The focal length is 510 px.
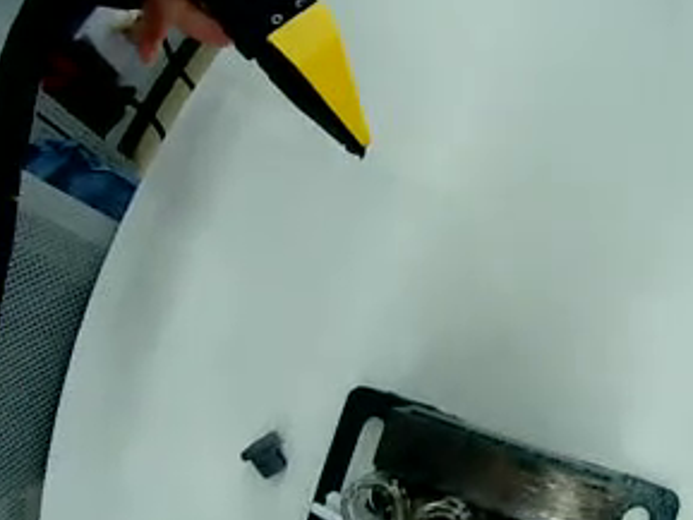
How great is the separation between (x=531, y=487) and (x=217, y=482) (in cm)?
14.6

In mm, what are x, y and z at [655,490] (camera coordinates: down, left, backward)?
(82, -107, -143)

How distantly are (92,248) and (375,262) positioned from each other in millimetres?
191

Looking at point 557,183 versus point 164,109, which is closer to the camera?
point 557,183

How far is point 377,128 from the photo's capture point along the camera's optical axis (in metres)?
0.247

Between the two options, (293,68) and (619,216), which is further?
(619,216)

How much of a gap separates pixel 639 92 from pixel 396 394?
0.183 metres

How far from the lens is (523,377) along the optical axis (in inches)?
7.21

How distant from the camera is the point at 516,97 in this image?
0.751 feet

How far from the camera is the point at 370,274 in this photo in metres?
0.221

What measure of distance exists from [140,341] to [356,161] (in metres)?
0.144

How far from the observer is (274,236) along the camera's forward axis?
0.804ft

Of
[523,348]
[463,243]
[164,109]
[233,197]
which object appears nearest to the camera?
[523,348]

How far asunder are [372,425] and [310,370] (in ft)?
0.123

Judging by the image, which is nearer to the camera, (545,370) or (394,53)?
(545,370)

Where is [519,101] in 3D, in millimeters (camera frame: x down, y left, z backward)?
(-78, -78, -228)

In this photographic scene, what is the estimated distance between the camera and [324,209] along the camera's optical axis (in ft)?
0.788

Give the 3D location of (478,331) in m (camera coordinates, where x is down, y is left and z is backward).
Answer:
(0.029, -0.052, -0.196)

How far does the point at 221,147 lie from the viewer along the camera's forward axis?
0.917ft

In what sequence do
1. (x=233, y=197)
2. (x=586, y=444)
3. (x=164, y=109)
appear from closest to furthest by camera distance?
(x=586, y=444)
(x=233, y=197)
(x=164, y=109)

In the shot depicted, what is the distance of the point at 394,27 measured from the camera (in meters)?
0.272

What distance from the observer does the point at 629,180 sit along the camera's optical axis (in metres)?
0.196

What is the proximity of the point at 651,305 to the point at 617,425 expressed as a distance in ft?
0.167
